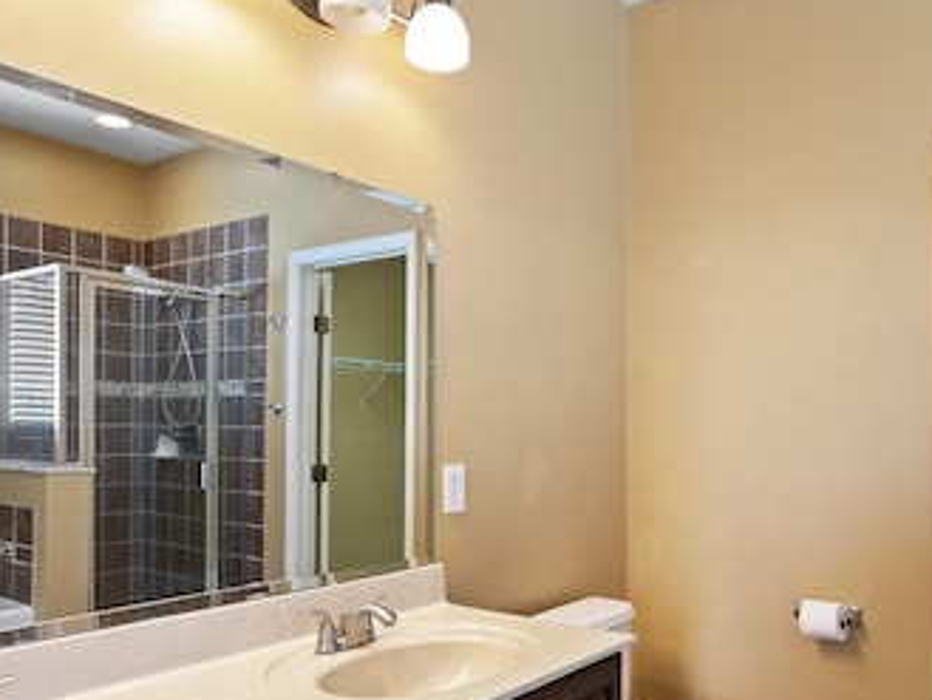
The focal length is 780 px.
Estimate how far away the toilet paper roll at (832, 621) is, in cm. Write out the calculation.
Edges: (794, 616), (859, 624)
Real size: about 19.7 cm
Size in the image = sqrt((859 - 794)^2 + (624 - 616)^2) = 65 px
Depth = focal length * real size / size in the image = 780 * 19.7 / 65 = 236.4 cm
